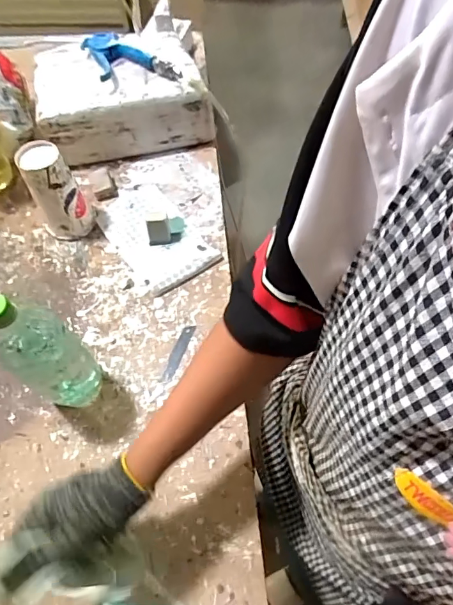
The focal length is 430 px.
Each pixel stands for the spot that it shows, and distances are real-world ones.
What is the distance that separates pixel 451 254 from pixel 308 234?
0.364 ft

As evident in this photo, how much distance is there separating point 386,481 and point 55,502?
0.972ft

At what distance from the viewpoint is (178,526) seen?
494 millimetres

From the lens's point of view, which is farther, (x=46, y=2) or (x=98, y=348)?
(x=46, y=2)

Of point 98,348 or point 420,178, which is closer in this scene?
point 420,178

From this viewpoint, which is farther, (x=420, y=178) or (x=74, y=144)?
(x=74, y=144)

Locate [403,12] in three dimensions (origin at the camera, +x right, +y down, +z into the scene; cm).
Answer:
(7.8, -12.1, 21.1)

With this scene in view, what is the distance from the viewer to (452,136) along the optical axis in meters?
0.198

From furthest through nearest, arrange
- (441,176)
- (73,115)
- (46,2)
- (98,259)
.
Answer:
1. (46,2)
2. (73,115)
3. (98,259)
4. (441,176)

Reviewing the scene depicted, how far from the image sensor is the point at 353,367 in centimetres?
25.5

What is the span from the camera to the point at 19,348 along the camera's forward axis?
47.4 centimetres

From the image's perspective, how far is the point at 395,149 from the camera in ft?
0.745

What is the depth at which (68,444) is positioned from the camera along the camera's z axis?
57.0 centimetres

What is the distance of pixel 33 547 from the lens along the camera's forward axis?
1.188 ft

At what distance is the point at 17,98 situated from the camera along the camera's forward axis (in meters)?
0.900

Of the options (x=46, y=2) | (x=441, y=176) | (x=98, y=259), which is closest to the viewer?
(x=441, y=176)

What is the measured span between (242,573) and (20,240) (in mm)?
654

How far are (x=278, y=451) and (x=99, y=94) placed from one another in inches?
26.75

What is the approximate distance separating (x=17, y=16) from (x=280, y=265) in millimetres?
1622

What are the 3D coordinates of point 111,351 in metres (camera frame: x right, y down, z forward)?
(-0.167, 0.080, 0.647)

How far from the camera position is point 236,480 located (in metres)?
0.514

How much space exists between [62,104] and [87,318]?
1.302 feet

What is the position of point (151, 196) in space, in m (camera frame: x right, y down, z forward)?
(-0.128, -0.172, 0.821)
